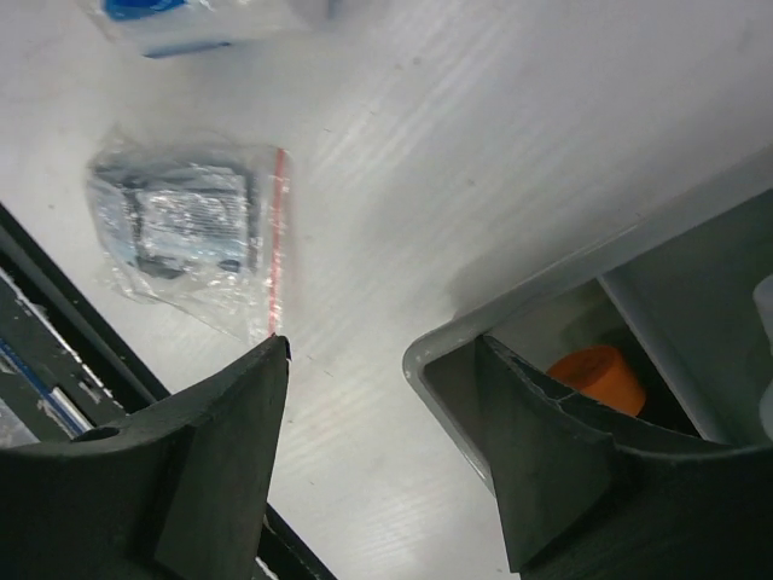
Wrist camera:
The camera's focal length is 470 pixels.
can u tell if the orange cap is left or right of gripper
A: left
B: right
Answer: B: right
